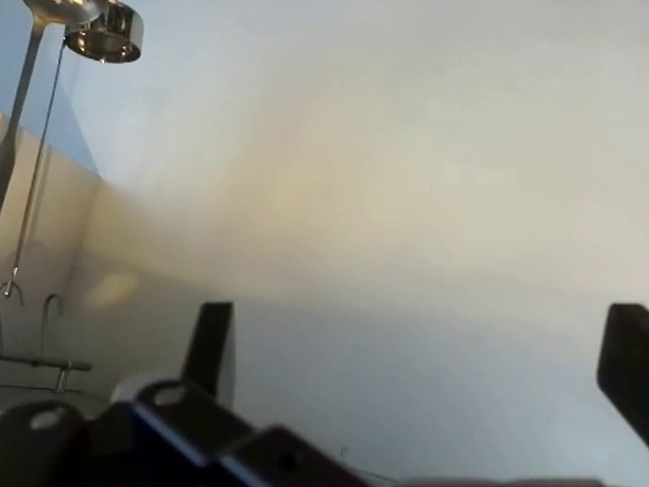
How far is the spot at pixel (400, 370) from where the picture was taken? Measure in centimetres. 72.0
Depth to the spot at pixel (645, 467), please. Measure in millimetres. 654
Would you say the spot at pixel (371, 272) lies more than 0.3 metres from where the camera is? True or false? True
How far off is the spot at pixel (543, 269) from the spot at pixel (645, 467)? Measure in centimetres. 20.7
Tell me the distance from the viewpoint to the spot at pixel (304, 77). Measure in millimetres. 835
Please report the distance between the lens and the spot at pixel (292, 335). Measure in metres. 0.751
